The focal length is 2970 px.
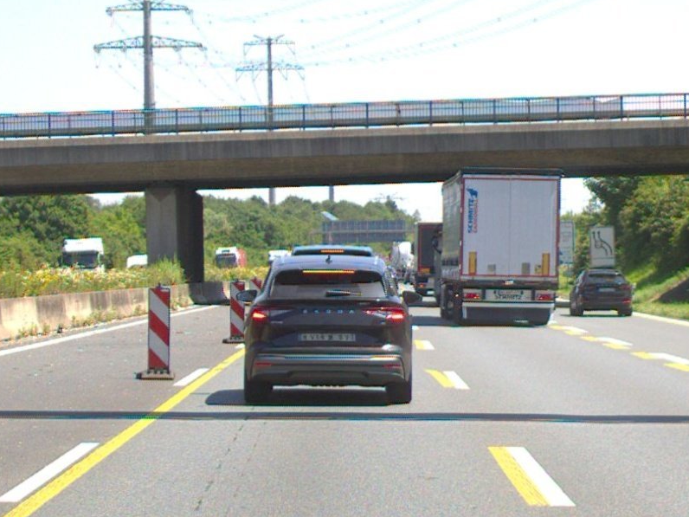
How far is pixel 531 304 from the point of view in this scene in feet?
247

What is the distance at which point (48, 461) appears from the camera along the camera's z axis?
22295mm

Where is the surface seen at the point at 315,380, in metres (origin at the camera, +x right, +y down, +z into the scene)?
(-0.31, 1.27, 31.11)

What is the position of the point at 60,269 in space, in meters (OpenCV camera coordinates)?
(-6.17, 0.24, 64.54)

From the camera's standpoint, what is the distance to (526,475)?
831 inches

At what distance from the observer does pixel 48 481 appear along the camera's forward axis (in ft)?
66.9

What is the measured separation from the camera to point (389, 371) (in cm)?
3100

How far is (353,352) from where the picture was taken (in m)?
30.9

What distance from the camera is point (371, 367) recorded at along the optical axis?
3088cm

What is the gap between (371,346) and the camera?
30.9 m

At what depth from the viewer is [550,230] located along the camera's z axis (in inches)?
2963
